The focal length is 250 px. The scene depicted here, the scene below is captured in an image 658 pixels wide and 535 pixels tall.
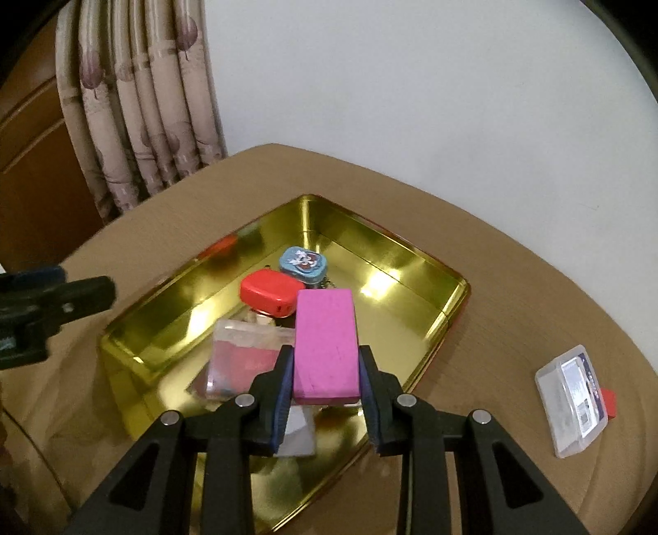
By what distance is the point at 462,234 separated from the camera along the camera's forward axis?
0.29m

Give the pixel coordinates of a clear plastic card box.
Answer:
(571, 399)

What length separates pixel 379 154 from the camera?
36.4 centimetres

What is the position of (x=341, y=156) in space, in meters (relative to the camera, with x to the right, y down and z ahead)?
(0.030, -0.224, 0.421)

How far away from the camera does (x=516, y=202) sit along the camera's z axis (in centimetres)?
24.4

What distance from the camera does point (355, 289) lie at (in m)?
0.23

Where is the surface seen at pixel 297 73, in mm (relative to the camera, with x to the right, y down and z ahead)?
(-51, -388, 355)

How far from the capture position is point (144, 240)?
296 millimetres

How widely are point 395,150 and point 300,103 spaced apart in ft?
0.72

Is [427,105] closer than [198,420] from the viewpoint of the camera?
No

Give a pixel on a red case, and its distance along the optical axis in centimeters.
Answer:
(269, 292), 19.5 centimeters

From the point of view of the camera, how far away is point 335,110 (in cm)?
36.4

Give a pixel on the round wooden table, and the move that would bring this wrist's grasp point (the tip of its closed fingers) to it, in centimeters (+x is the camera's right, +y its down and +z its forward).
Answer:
(514, 288), offset (21.9, -2.6, 10.4)

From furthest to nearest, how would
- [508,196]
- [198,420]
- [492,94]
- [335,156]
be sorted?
[335,156] > [508,196] > [492,94] > [198,420]

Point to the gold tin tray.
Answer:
(415,251)

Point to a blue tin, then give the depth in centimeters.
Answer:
(303,264), 21.9 centimeters

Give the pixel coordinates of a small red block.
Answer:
(610, 403)

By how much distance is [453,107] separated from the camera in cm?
23.4

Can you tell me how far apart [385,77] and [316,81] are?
0.467 ft

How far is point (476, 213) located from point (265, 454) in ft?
1.19

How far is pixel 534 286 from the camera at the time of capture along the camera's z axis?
0.23 metres

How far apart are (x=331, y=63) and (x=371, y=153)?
17.8 centimetres

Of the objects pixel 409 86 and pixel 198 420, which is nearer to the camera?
pixel 198 420
